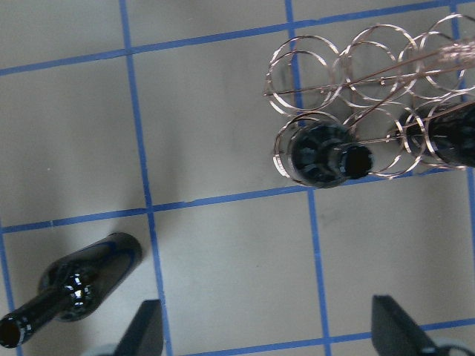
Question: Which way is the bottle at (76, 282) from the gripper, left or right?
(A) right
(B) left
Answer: B

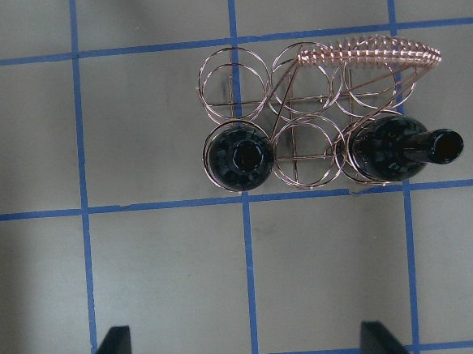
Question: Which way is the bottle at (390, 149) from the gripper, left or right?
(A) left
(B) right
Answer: B

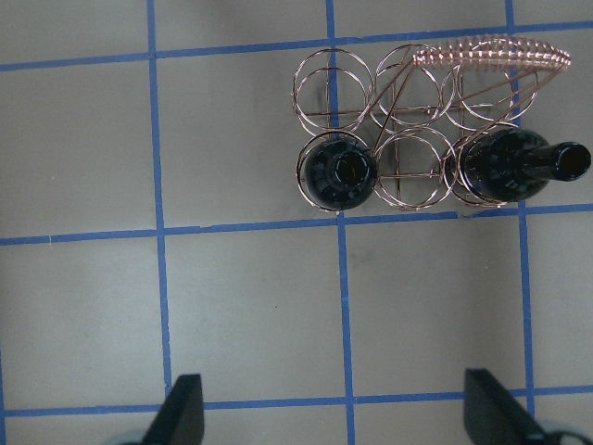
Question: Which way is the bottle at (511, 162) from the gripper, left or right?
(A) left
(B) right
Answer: B

